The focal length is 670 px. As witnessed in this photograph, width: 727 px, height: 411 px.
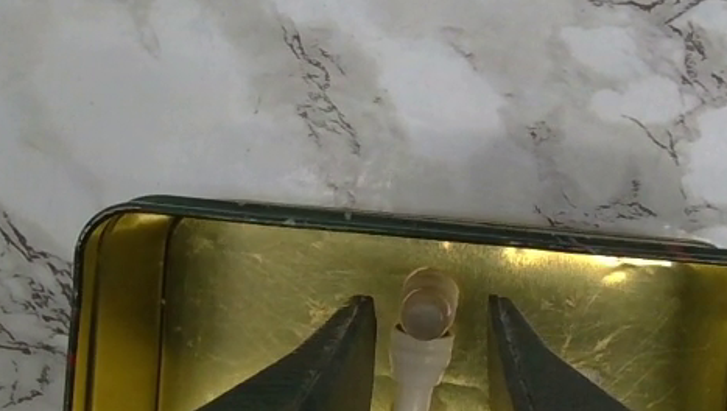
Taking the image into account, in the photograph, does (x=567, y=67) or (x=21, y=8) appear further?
(x=21, y=8)

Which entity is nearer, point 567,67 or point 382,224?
point 382,224

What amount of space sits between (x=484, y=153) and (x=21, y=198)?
0.458 ft

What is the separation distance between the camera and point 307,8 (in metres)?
0.206

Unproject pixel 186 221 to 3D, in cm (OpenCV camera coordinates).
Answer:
(-5.1, 0.5, 20.7)

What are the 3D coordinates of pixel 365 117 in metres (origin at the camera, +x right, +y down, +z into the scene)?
(0.001, -0.026, 0.204)

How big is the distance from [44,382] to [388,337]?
106 millimetres

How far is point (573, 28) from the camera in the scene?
19.5 cm

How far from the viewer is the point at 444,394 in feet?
0.647

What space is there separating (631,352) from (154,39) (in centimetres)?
16.9

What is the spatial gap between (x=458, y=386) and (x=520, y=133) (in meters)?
0.078

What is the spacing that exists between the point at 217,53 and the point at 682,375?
0.169m

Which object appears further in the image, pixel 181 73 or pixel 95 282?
pixel 181 73

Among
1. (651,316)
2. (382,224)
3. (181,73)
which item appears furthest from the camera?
(181,73)

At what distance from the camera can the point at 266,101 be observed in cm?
20.8

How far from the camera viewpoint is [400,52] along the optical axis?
20.2 centimetres

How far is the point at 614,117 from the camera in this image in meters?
0.194

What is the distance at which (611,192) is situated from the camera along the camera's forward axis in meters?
0.194

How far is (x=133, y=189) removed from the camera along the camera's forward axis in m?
0.213

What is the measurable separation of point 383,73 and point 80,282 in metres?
0.099

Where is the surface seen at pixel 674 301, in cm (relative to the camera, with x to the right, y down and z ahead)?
(9.2, 2.8, 18.9)

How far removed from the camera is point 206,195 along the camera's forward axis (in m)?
0.210

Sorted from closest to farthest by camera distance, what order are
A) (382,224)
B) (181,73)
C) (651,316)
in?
(382,224), (651,316), (181,73)
